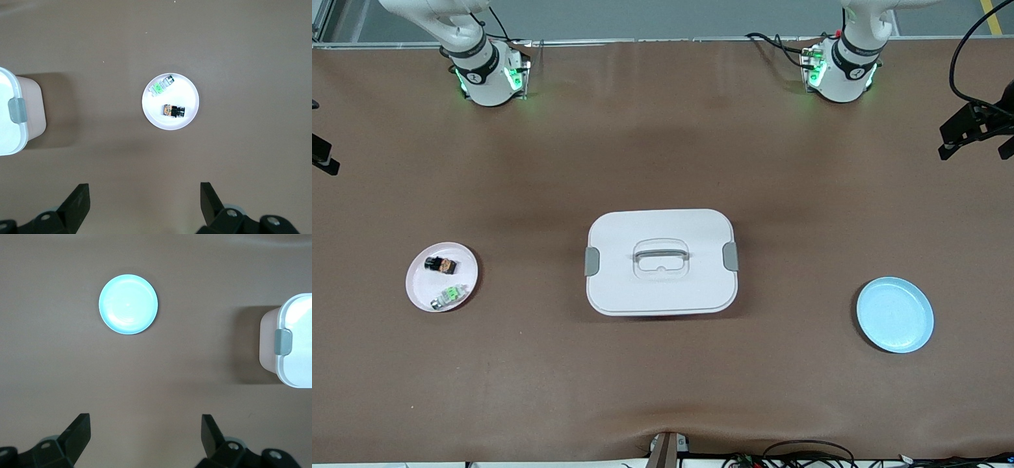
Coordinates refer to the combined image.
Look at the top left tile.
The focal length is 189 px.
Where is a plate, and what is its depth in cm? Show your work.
Pixel: (184, 92)
Endpoints: (142, 101), (199, 101)
Apparent size = 199 - 142 = 57 px
Physical size: about 18.6 cm
Depth = focal length * physical size / apparent size = 189 * 18.6 / 57 = 61.7 cm
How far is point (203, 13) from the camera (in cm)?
58.6
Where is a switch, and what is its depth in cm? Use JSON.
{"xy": [173, 111], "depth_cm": 61.0}
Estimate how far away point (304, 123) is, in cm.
62.6
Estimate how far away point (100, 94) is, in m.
0.631
